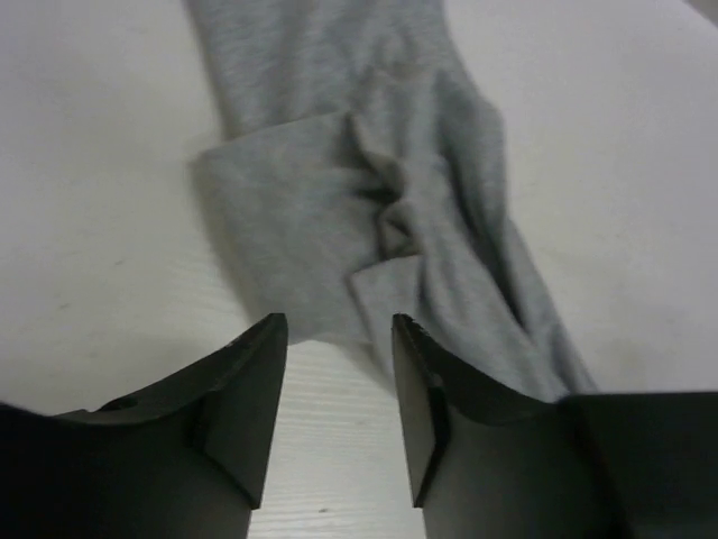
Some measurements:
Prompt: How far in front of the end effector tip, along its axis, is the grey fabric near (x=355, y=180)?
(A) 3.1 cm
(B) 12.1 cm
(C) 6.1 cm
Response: B

